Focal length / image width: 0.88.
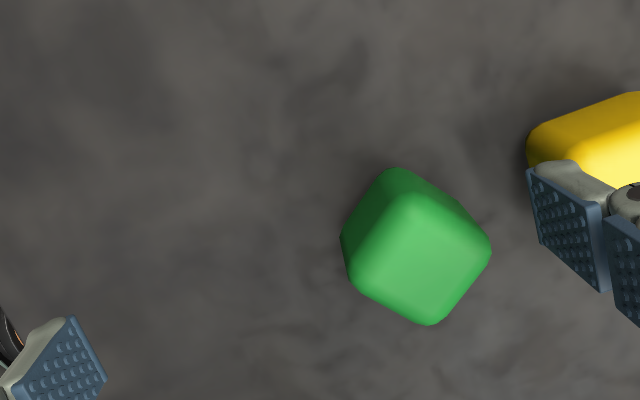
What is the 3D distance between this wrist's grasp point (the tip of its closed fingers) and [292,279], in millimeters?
89

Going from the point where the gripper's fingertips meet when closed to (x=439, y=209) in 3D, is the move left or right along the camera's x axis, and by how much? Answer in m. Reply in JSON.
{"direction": "right", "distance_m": 0.046}

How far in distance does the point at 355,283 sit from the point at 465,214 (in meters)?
0.050

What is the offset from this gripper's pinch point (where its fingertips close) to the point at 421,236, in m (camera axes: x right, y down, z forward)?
(0.039, -0.010, 0.029)

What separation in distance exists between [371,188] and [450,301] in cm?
5.5

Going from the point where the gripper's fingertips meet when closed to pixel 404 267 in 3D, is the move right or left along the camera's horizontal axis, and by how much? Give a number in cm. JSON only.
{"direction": "right", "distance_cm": 3.4}

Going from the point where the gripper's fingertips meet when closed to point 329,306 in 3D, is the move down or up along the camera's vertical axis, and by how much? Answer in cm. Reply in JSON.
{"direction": "down", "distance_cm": 2.6}

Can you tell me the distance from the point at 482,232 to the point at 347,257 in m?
0.051

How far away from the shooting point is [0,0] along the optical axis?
0.699ft

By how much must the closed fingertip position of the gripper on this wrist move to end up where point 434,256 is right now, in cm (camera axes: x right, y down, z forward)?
(4.5, -0.3, 3.2)

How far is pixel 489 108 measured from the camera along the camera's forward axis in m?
0.237

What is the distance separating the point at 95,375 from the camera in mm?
170

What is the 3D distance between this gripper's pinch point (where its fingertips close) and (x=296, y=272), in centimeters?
8.7

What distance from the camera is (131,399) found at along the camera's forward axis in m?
0.275

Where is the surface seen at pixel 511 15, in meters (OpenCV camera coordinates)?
(0.076, -0.073, 0.225)

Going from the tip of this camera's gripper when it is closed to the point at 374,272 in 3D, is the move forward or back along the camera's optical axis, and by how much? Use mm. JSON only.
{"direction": "forward", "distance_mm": 33}

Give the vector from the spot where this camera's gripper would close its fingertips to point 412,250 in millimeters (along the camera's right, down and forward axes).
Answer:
(37, -5, 31)

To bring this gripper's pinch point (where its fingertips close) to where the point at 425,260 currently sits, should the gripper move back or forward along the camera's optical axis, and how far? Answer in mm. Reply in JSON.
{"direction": "forward", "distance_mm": 32}

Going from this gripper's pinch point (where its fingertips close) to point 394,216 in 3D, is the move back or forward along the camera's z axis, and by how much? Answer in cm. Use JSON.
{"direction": "forward", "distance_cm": 3.0}

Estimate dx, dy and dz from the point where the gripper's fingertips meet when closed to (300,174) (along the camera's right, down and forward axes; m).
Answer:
(-0.005, -0.034, 0.071)
